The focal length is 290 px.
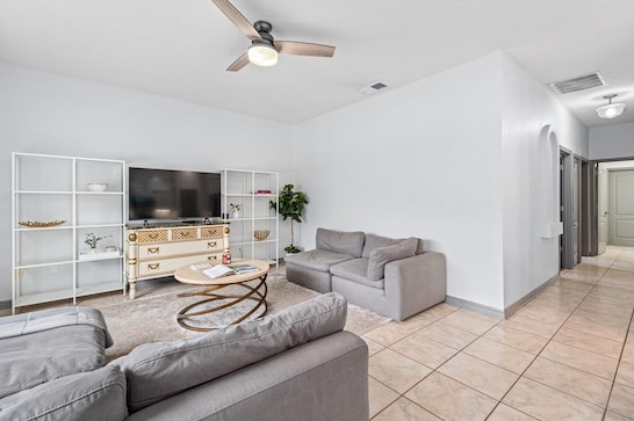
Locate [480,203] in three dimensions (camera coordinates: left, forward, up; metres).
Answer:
(-1.82, 3.32, 0.08)

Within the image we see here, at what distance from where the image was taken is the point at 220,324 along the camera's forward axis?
296 cm

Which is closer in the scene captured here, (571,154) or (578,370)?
(578,370)

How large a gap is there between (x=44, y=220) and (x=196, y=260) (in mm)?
1861

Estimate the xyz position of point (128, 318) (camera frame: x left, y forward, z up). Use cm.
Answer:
(201, 313, -115)

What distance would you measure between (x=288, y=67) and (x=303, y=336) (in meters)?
3.19

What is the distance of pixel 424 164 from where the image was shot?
3.82 meters

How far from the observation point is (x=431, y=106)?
3.73 metres

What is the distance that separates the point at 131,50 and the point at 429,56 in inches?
125

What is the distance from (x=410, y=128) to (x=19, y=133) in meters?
4.85

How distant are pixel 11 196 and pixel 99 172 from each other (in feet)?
3.00

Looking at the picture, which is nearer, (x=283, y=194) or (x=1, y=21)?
(x=1, y=21)

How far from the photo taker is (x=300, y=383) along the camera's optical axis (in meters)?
1.11

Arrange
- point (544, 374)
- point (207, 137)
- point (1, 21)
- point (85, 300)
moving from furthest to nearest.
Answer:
1. point (207, 137)
2. point (85, 300)
3. point (1, 21)
4. point (544, 374)

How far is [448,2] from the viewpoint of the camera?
92.3 inches

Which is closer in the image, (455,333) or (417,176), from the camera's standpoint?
(455,333)

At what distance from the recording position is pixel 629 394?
1.96 metres

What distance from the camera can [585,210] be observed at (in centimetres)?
603

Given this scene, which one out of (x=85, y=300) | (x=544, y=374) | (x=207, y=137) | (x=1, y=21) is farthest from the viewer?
(x=207, y=137)

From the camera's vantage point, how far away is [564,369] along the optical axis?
88.2 inches

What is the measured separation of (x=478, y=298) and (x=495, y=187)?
4.10 feet

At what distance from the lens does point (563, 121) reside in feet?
15.8

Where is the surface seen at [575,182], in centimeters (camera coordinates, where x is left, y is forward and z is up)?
(-474, 548, 52)
